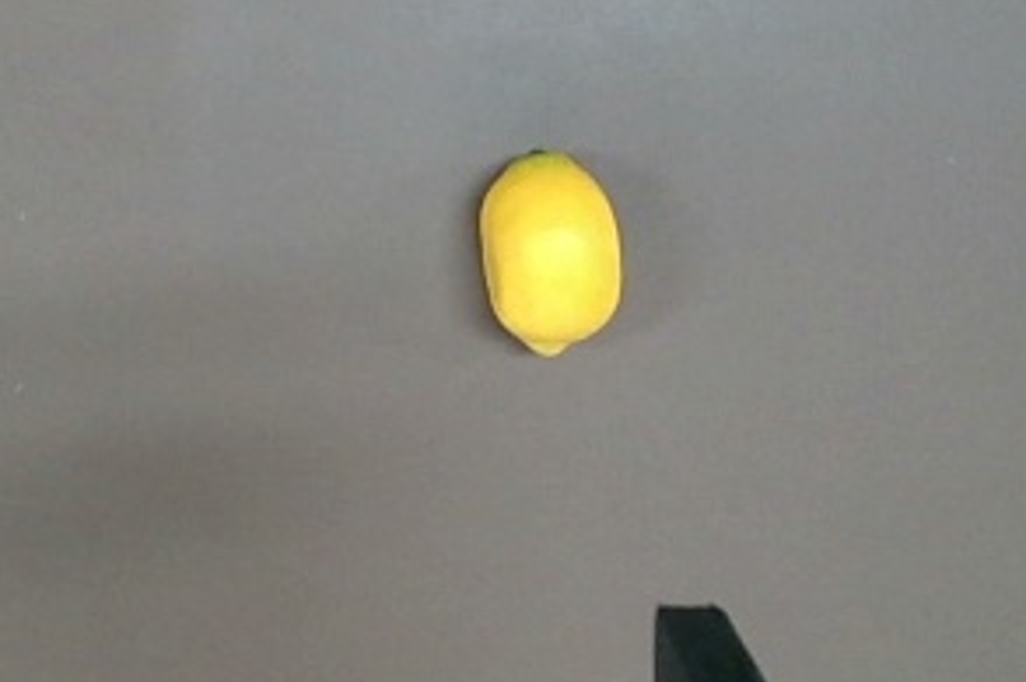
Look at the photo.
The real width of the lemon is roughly 59 millimetres.
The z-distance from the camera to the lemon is 599 millimetres.
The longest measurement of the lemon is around 92 millimetres.
